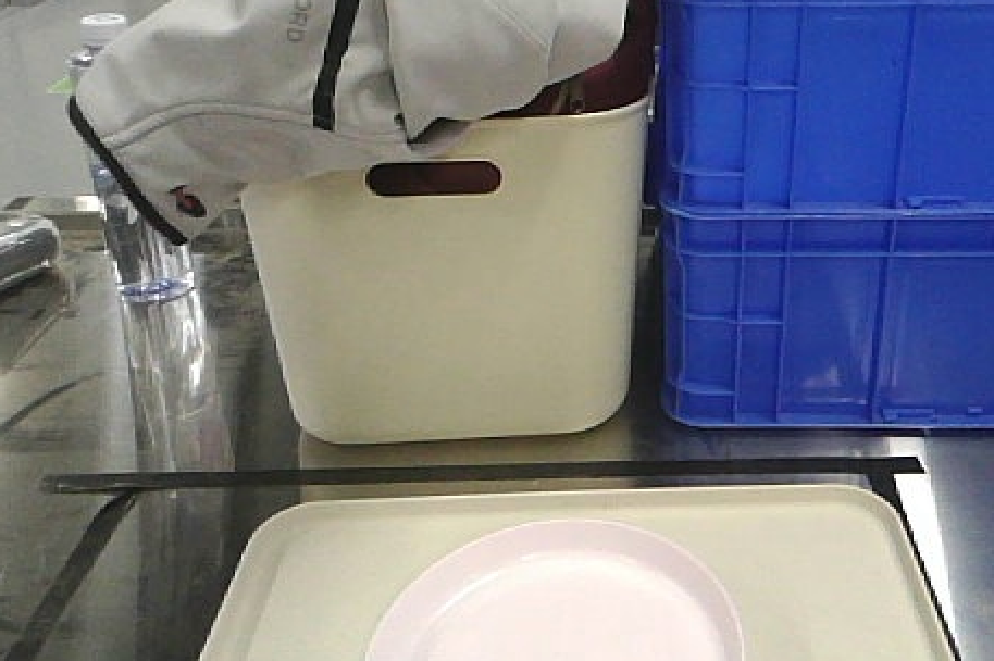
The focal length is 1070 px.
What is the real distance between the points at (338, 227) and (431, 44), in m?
0.172
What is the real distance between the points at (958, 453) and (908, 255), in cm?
14.6
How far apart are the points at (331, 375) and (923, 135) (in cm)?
39.5
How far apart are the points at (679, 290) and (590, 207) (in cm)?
9.8
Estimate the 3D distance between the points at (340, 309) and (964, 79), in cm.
39.9
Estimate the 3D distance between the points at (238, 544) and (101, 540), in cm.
8.1
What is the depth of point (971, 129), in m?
0.639
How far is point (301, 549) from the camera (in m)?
0.629
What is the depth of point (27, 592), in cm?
59.9
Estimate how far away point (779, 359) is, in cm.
70.8
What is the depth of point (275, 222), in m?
0.633
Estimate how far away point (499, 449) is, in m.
0.716
